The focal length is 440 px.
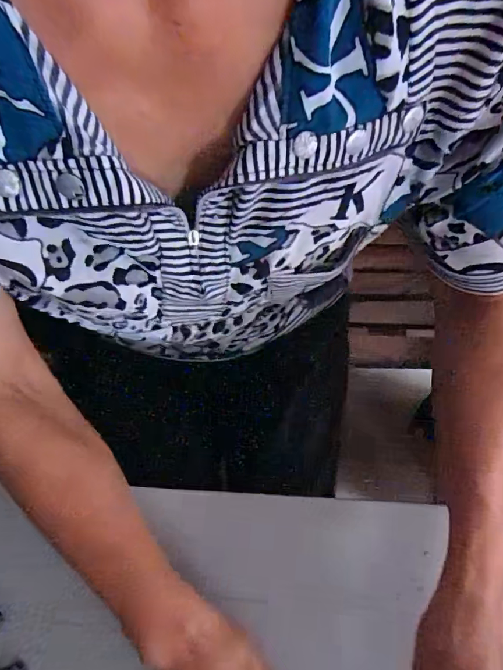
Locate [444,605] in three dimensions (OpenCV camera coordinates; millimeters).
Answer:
(118, 166, 248)

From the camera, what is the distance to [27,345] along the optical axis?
318mm

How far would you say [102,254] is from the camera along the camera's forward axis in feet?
0.83

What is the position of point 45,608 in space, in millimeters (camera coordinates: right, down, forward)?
(-154, 206, 310)

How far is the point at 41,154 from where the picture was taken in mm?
192

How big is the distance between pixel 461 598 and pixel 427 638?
36 mm

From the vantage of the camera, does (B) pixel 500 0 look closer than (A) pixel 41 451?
Yes

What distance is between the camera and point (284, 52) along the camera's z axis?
18.3 cm

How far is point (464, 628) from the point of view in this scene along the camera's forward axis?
231 mm

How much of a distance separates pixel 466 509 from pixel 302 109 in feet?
0.81

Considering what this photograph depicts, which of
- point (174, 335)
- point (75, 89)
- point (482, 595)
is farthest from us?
point (174, 335)

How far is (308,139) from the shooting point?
0.21 meters

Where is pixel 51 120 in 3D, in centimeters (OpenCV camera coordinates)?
(-7.7, -8.1, 18.2)

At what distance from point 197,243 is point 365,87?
11.4 centimetres

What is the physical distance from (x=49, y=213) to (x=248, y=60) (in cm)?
10.6

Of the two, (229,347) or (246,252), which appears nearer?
(246,252)

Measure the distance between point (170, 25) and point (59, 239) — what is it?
0.376 ft

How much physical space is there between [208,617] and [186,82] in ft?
0.96

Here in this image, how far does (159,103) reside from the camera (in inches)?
7.83

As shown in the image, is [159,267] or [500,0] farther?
[159,267]

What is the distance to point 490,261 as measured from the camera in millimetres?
290

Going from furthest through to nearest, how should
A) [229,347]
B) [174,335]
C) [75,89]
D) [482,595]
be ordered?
[229,347] → [174,335] → [482,595] → [75,89]

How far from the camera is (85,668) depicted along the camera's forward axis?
293mm
